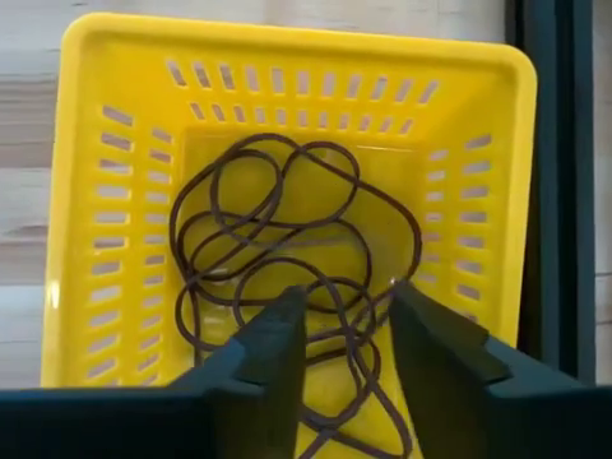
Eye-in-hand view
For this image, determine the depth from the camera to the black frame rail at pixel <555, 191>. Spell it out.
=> Fourteen centimetres.
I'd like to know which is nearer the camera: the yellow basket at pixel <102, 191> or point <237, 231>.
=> The yellow basket at pixel <102, 191>.
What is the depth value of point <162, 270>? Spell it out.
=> Fifteen centimetres.
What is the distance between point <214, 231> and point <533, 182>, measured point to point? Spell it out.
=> Eleven centimetres.
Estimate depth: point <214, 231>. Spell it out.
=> Fifteen centimetres.
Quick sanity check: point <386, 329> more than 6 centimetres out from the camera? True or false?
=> True.
